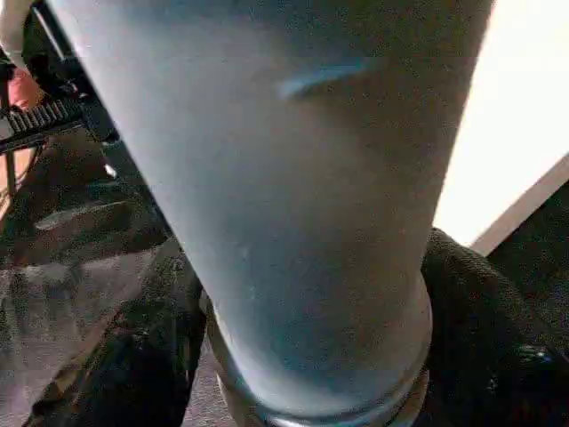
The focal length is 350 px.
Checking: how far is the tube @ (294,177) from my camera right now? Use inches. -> 1.7 in
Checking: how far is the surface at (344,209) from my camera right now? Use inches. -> 1.8 in
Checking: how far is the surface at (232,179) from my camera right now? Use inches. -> 1.8 in
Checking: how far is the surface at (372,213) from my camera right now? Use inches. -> 1.9 in
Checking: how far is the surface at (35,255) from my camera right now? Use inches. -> 7.8 in
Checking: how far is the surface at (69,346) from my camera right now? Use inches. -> 6.4 in
